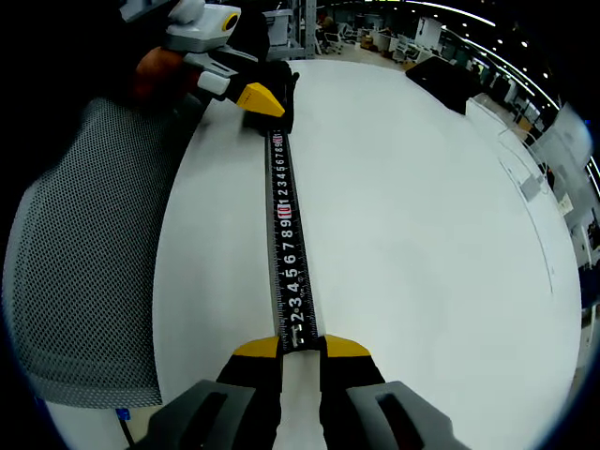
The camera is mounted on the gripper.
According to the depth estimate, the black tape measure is 12.9 cm from the camera.
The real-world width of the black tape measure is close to 2.3 cm.
